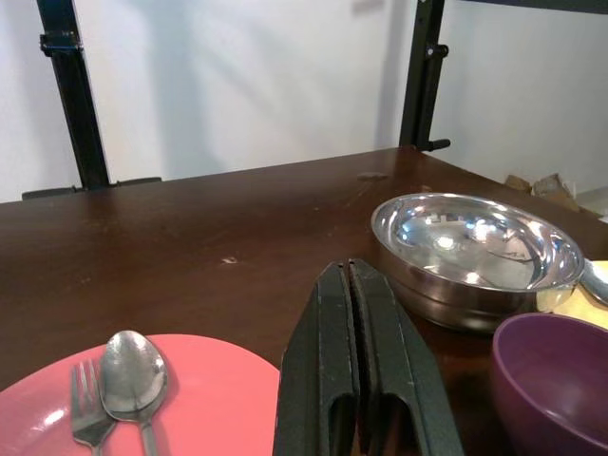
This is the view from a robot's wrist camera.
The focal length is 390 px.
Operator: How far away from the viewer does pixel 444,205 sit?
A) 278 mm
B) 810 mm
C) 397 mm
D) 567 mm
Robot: C)
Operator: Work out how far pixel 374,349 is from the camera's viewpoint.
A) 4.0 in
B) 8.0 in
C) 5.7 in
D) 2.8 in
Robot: D)
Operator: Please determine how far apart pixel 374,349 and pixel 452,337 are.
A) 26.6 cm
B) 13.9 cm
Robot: A)
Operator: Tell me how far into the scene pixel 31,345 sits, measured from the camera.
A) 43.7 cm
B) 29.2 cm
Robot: B)
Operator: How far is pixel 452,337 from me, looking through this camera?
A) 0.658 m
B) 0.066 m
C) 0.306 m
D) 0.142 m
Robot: C)
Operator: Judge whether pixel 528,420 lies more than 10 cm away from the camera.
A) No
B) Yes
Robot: B)
